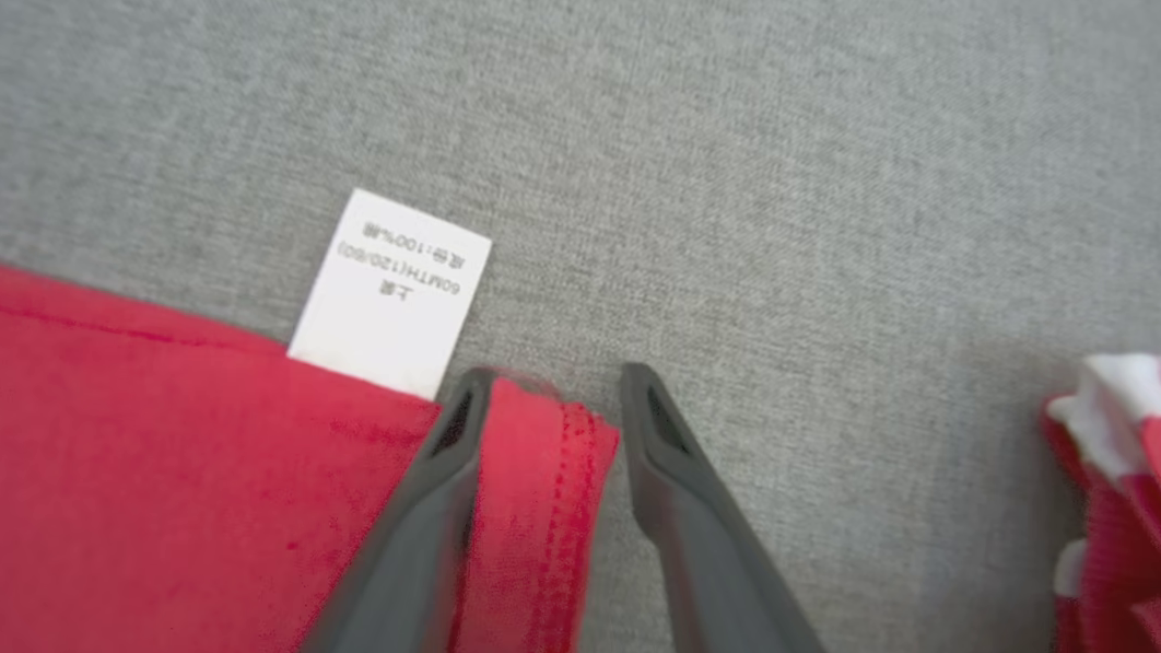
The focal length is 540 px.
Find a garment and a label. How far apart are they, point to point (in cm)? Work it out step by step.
Garment: at (117, 477), depth ~ 8.9 cm
Label: at (403, 260), depth ~ 9.7 cm
Gap in the image plane ~ 6.0 cm
Depth gap = 9.7 - 8.9 = 0.8 cm
Distance = sqrt(gap in the image plane**2 + depth gap**2) = sqrt(6.0**2 + 0.8**2) = 6.1 cm
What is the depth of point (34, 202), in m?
0.088
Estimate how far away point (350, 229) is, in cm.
9.6
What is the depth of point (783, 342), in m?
0.109
